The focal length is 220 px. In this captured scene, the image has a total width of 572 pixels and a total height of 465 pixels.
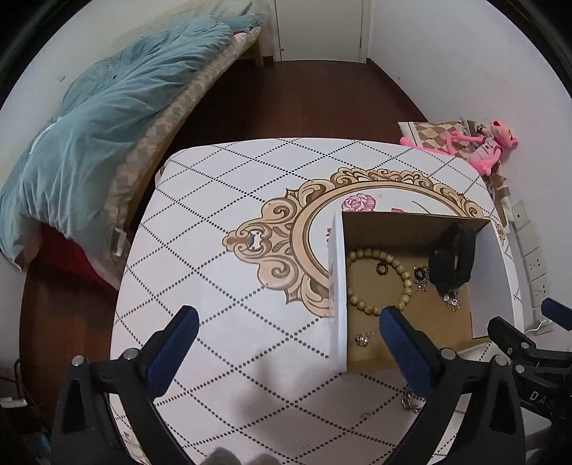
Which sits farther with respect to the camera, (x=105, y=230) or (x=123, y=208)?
(x=123, y=208)

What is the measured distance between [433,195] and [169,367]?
339mm

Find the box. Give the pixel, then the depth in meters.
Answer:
[337,287], 0.147 meters

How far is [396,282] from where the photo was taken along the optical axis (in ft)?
0.685

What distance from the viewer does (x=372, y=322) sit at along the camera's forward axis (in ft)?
0.635

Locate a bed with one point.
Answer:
(89, 125)

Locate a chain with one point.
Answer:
(409, 402)

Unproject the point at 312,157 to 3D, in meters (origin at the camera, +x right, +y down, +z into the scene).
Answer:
(0.035, -0.123, 0.298)

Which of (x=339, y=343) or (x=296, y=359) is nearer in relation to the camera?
(x=339, y=343)

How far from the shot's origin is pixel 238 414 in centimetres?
16.1

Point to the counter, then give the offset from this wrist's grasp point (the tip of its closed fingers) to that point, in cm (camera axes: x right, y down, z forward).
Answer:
(222, 228), offset (-7.8, -5.2, 12.4)

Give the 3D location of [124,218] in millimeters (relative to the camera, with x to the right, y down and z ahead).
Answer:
(-336, -52, 358)

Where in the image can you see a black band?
(452, 255)

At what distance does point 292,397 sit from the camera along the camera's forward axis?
16.8cm

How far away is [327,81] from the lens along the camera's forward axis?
4.412ft

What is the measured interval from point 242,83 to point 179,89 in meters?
1.277

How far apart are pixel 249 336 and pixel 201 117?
4.736ft

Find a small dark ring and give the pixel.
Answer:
[382,268]

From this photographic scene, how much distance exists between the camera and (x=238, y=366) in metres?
0.185

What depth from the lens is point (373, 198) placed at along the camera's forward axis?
0.854 ft

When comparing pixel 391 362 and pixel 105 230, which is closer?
pixel 391 362

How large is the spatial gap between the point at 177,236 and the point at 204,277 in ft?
0.233

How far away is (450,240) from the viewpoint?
0.177 meters
